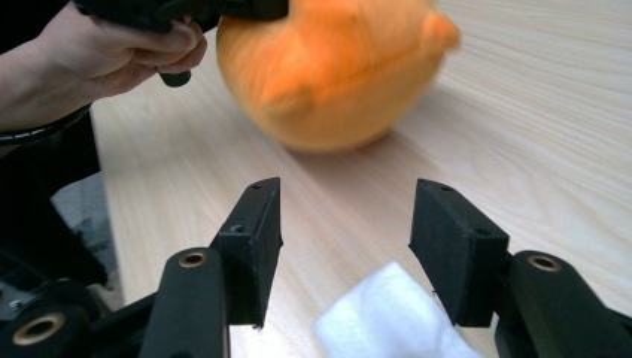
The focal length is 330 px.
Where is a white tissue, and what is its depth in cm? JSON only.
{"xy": [388, 319], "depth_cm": 15.6}
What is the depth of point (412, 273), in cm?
17.6
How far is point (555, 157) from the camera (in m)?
0.198
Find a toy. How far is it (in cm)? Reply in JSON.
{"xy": [328, 76], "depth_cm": 16.1}
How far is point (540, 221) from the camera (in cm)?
17.5
